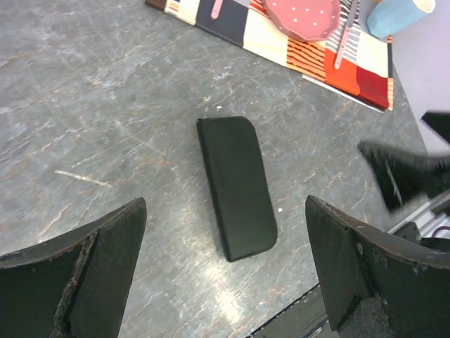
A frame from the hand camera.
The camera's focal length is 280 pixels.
(1) Distance of the black case from the lens? A rough figure will do.
Solution: It's about 429 mm away.
(2) How long is the black case, as best you can tell? A rough figure will do.
Solution: close to 215 mm
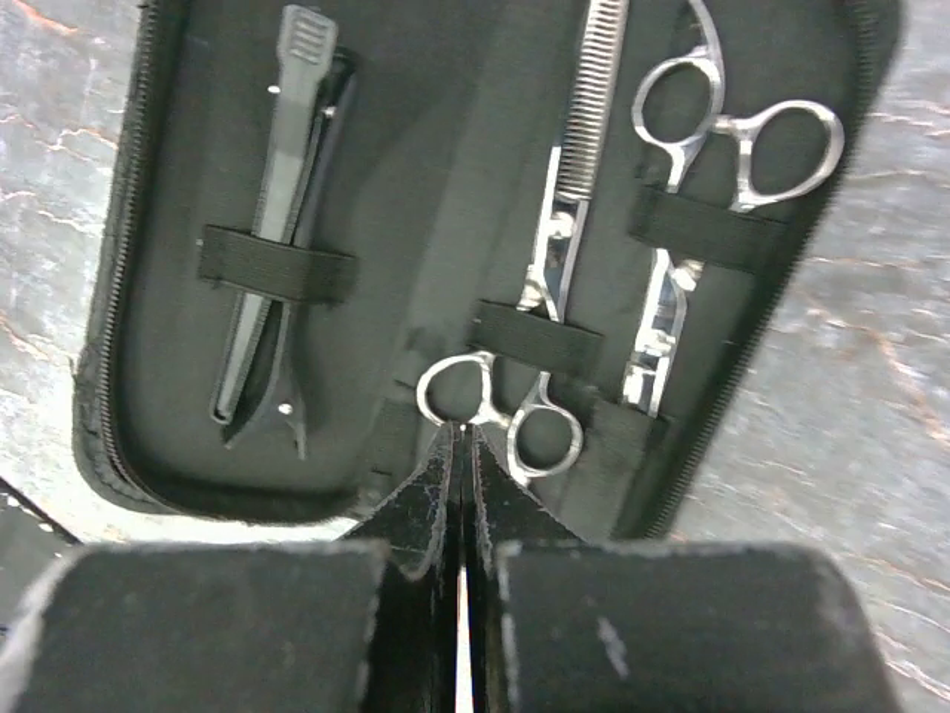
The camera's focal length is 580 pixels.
(3) Distance of the black strap located at x=278, y=271 from the lens? A rough figure will do.
Solution: It's about 193 mm away.
(4) How long is the black strap located at x=278, y=271, as best you can tell? A rough figure will do.
Solution: close to 52 mm
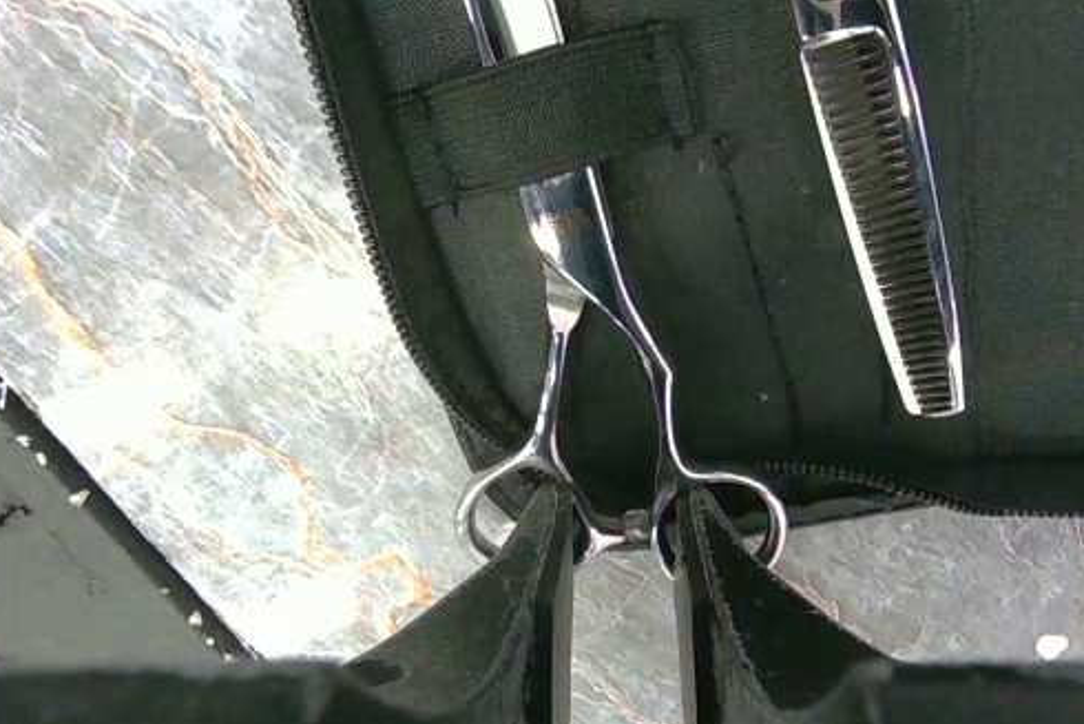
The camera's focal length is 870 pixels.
(5) Distance of the black strap located at x=558, y=109 from the lens? A rough figure will do.
Solution: It's about 115 mm away.
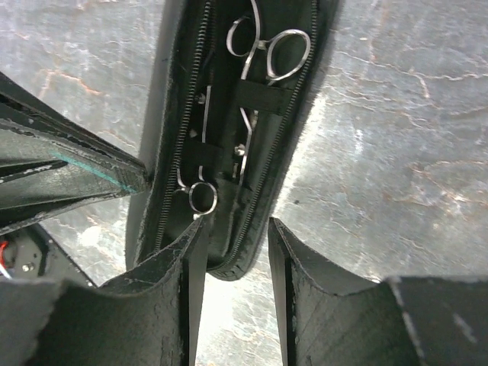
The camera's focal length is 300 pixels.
(6) Distance of the zip located at x=236, y=248 from the lens? A rough figure will do.
Solution: It's about 208 mm away.
